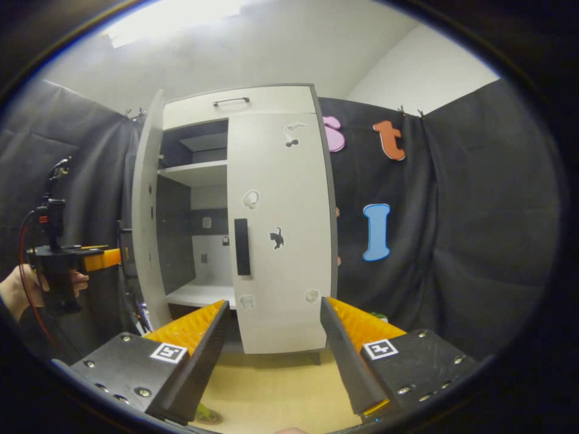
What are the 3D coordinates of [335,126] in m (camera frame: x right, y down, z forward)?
(0.241, -0.519, 0.868)

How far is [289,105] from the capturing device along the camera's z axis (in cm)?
50.8

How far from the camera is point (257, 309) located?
0.444 m

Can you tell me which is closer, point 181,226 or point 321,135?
point 321,135

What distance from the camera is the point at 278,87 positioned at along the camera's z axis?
1.689 ft

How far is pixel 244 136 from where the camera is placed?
0.469 meters

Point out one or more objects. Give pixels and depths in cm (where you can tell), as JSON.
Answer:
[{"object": "wooden floor", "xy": [278, 386]}, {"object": "cabinet", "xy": [248, 217], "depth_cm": 45.6}]

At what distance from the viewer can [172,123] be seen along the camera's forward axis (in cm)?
46.6

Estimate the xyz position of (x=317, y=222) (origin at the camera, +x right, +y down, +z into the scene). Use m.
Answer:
(0.070, 0.014, 0.475)

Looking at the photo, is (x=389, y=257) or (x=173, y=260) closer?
(x=173, y=260)

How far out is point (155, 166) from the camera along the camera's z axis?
42.9 centimetres

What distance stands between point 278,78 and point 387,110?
1504 mm

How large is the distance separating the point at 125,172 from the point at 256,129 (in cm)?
77.8

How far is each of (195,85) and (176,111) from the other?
1.849 metres

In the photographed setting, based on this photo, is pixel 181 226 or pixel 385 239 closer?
pixel 181 226

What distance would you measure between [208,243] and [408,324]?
4.398 feet

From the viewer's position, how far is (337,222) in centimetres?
86.7

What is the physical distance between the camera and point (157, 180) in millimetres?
455
